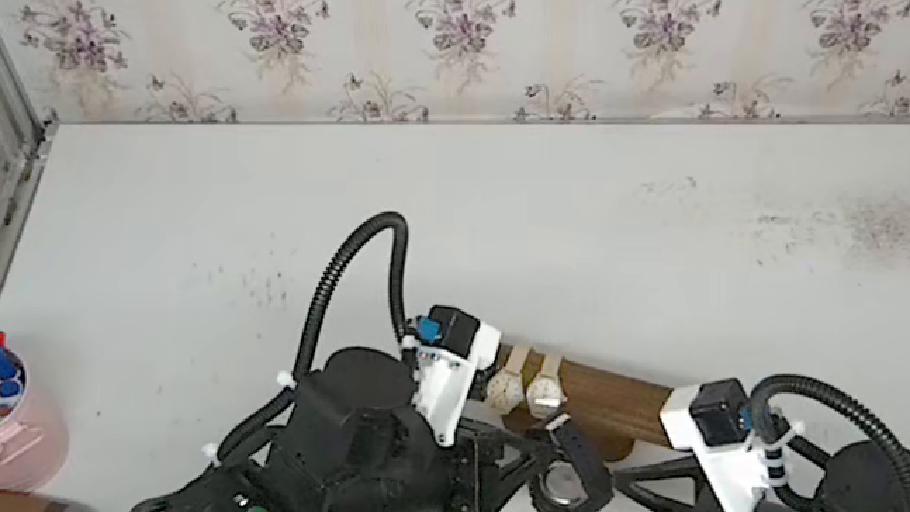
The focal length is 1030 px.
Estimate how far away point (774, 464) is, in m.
0.618
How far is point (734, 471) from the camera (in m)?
0.620
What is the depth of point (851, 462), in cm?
57.1
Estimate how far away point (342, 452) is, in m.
0.599
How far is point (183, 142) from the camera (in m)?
1.231
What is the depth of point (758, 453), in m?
0.615
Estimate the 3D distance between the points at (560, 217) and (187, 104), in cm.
46.9
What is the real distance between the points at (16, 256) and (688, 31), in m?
0.781
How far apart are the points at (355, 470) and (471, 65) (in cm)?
67.7
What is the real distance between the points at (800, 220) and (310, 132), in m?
0.579
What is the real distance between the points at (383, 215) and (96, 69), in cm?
70.9
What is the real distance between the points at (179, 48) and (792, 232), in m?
0.715
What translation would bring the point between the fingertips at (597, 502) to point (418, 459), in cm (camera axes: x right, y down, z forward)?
-12.0, -3.6, -2.6
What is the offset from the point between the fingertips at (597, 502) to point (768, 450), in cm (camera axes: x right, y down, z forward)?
9.3, -5.5, -8.8
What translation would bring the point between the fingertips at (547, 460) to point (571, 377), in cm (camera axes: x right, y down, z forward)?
2.9, -4.0, 14.4
